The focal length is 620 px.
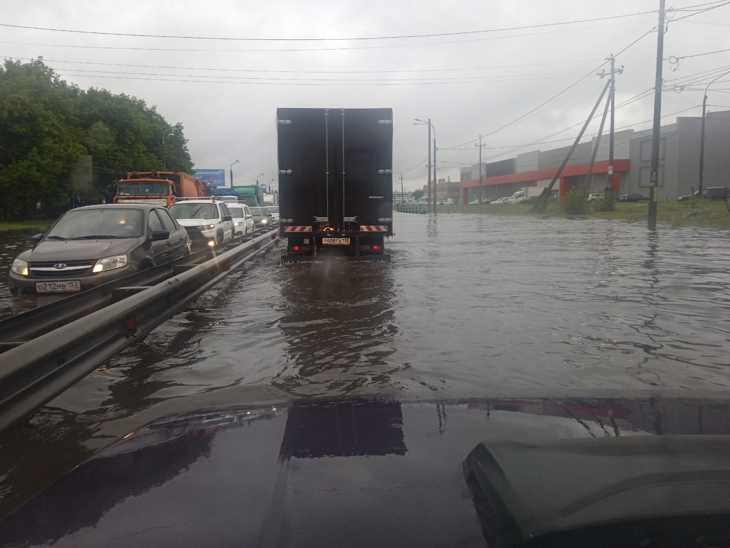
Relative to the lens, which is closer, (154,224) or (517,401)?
(517,401)

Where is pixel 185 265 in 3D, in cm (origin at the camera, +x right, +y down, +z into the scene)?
(-241, -11, 832)

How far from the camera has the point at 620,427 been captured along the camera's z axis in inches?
108

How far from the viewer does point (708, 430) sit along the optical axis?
8.68 ft

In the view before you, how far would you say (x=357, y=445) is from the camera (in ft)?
7.90

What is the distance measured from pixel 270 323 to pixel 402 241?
1680 cm

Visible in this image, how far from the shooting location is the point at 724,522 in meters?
1.56

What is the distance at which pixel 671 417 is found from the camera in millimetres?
2869

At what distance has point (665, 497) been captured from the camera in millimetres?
1649

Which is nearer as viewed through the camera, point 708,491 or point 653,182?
point 708,491

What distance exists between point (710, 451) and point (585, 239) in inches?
878

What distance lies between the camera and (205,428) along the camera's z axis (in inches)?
105

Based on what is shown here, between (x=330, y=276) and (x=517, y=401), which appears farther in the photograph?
(x=330, y=276)

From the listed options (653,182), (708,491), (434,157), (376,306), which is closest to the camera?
(708,491)

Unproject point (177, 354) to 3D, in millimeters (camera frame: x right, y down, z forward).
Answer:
(-1976, 850, 6547)

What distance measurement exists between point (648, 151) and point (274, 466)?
8356cm

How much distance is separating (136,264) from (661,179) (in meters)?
79.5

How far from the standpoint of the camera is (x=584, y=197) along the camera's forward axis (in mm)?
48094

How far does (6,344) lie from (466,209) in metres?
77.1

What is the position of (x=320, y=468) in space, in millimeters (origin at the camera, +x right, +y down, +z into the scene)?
(-155, 673, 2146)

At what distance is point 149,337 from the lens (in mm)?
7422

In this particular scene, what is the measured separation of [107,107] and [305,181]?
59474 millimetres

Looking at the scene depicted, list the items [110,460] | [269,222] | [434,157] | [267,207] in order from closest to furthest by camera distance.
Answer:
[110,460] → [269,222] → [267,207] → [434,157]
